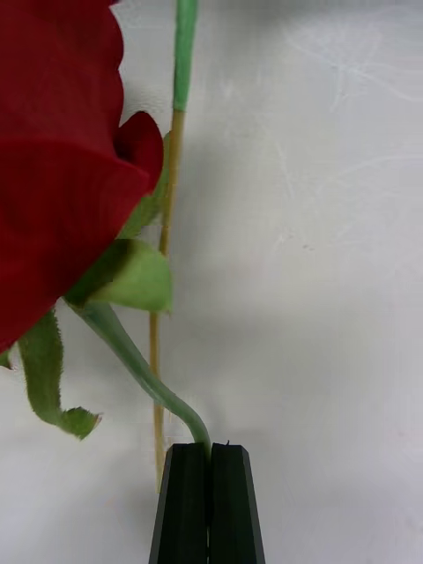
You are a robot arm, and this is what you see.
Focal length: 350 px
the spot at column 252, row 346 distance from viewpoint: 12.0 cm
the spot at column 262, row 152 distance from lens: 11.2 cm
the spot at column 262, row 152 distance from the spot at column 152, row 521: 13.4 cm
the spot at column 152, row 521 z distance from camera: 12.3 cm
